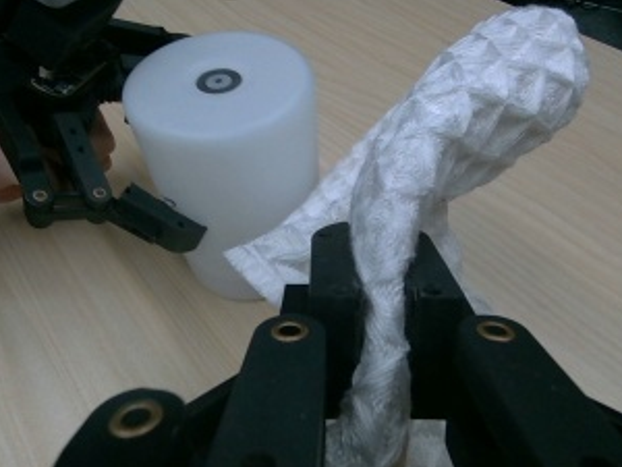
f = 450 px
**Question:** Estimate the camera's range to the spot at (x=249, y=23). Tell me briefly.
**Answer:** Maybe 46.1cm.

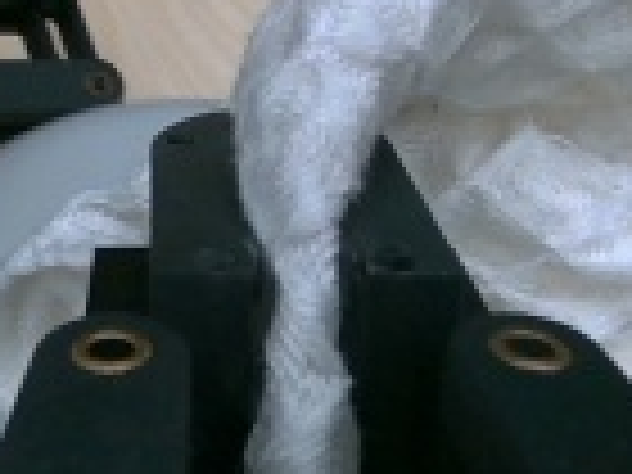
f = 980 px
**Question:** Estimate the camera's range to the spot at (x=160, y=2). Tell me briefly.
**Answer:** Maybe 28.1cm.

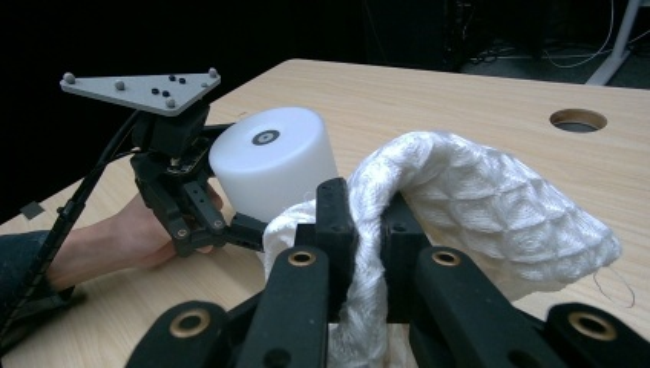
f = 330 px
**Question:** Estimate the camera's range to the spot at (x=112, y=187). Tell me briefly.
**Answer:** Maybe 46.0cm.

